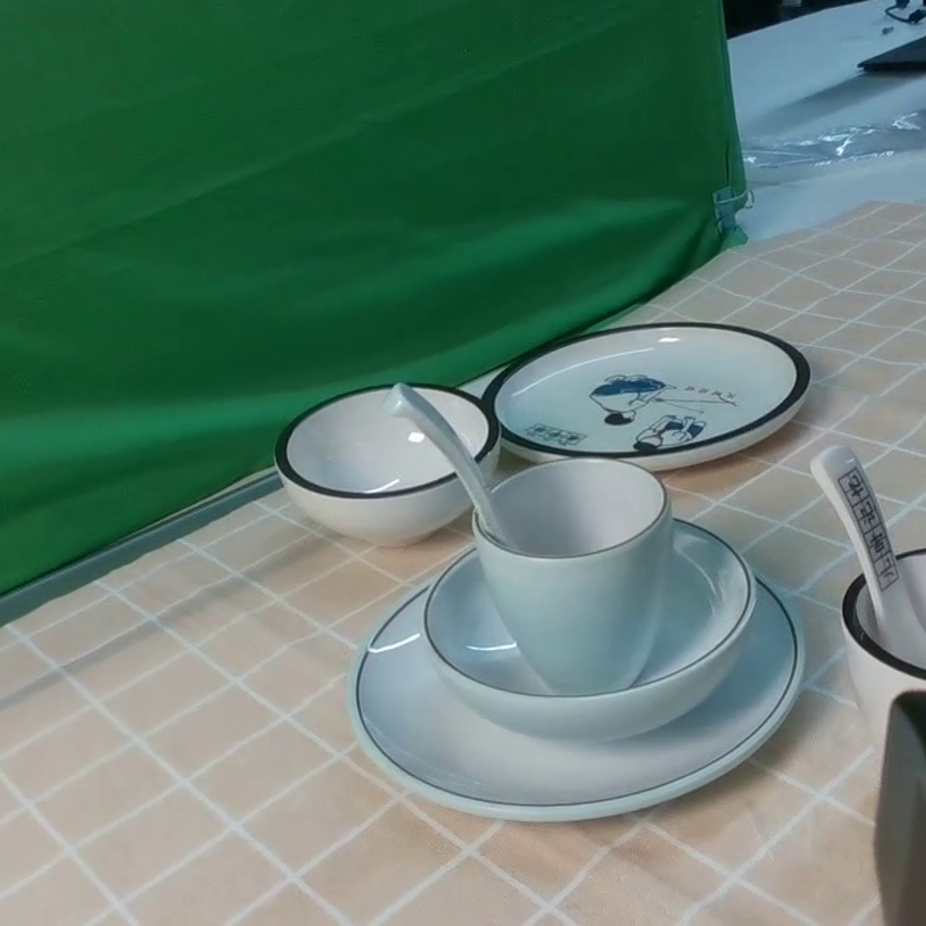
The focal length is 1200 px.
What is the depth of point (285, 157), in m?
0.687
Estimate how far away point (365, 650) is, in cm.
50.0
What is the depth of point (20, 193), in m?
0.599
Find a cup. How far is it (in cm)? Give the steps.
Pixel: (583, 506)
Edge pixels: (484, 576), (666, 576)
Size in the image = 666 - 484 = 182 px
Real size ~ 6.6 cm
Depth = focal length * real size / size in the image = 1200 * 6.6 / 182 = 43.5 cm
